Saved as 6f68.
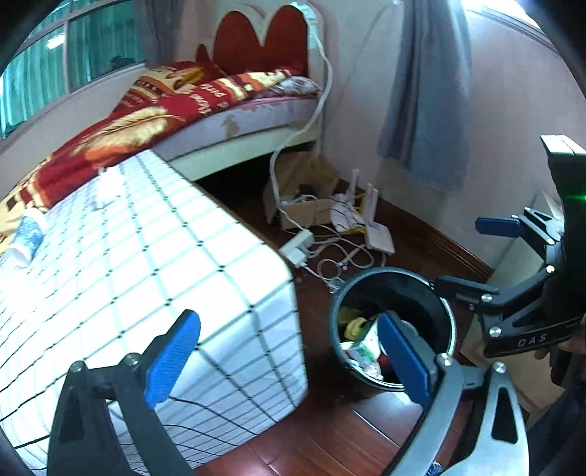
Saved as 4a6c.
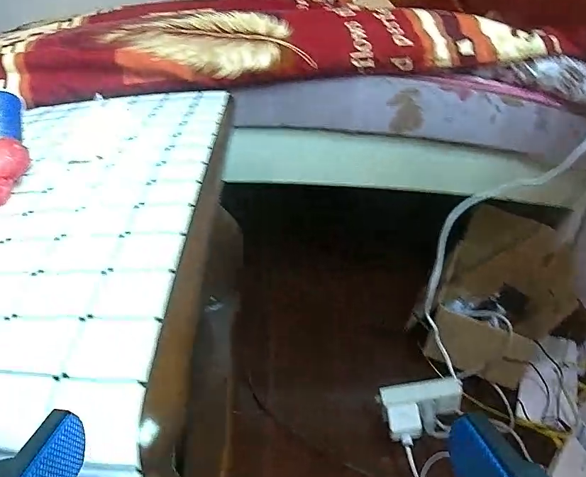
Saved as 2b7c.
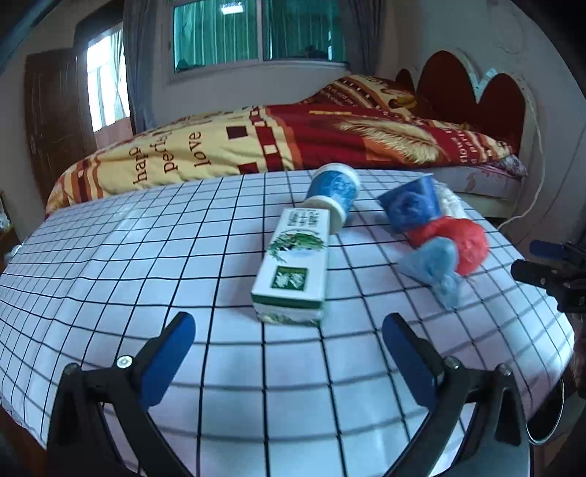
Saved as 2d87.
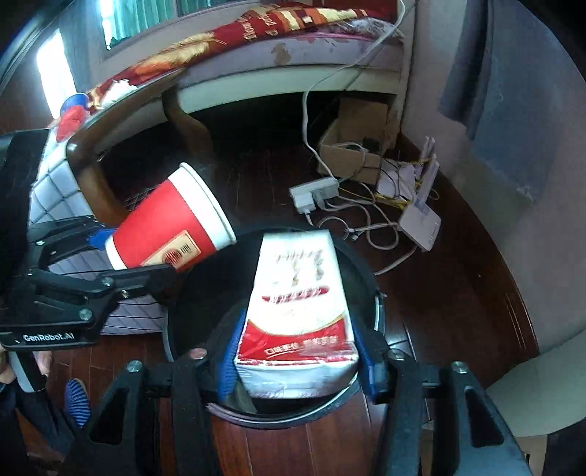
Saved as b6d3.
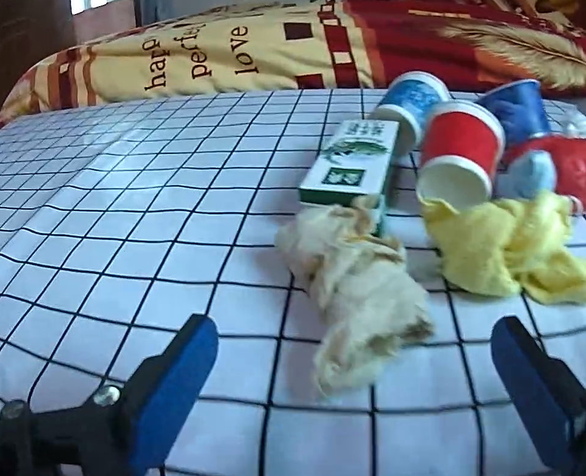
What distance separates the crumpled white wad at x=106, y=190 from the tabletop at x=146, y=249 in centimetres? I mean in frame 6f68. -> 18.2 cm
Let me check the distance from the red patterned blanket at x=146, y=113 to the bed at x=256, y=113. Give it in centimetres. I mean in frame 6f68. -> 36.9 cm
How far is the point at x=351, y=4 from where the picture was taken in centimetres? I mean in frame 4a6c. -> 121.5 cm
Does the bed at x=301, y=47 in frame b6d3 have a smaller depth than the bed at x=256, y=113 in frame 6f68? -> yes
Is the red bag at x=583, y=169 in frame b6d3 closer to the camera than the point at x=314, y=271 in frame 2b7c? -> no
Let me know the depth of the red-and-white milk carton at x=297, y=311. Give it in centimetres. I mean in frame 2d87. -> 10.0 cm
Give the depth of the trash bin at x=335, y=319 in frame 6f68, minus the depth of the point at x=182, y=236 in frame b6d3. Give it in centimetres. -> 7.1 cm
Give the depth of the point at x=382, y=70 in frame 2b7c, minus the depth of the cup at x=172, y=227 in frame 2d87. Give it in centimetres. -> 124.5 cm
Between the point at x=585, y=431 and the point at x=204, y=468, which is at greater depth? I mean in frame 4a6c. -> the point at x=585, y=431
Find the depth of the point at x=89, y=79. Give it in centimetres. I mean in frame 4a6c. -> 57.7 cm
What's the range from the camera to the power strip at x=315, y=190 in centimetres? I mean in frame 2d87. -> 59.9 cm
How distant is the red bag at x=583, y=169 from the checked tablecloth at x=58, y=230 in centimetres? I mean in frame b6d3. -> 44.2 cm
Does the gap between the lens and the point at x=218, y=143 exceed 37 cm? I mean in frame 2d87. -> yes
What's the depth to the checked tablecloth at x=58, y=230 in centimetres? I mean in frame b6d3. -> 28.6 cm
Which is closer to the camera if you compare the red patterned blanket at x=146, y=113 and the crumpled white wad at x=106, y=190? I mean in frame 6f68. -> the crumpled white wad
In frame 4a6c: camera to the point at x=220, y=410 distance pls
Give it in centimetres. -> 54.4 cm
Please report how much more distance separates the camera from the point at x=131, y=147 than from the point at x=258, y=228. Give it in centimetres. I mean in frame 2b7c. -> 15.7 cm
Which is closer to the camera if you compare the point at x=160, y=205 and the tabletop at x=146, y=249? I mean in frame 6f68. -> the tabletop at x=146, y=249
